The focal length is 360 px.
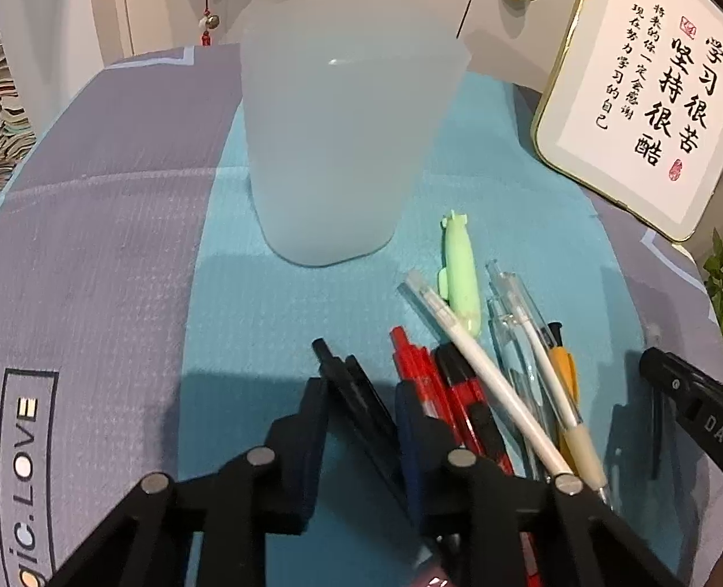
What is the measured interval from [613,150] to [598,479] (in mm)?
232

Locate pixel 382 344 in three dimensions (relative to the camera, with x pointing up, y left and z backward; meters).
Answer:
(-0.020, -0.009, -0.140)

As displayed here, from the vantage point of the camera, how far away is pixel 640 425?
0.138 metres

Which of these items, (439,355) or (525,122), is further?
(525,122)

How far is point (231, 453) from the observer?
110mm

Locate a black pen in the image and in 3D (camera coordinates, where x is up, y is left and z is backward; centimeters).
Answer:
[359, 386], at (-3.4, 0.1, -12.6)

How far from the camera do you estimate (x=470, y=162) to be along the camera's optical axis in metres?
0.209

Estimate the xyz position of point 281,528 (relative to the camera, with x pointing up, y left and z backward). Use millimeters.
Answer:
(-52, 18, -65)

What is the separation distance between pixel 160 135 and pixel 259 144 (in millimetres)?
127

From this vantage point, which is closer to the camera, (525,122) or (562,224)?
(562,224)

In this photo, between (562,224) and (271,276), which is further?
(562,224)

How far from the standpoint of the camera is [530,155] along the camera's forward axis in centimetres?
23.0

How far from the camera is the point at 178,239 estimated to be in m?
0.148

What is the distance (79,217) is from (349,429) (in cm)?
17.5

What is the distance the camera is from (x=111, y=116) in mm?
185

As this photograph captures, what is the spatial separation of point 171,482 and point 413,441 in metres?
0.062

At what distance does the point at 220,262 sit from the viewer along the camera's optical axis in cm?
14.6

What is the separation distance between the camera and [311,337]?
137 millimetres
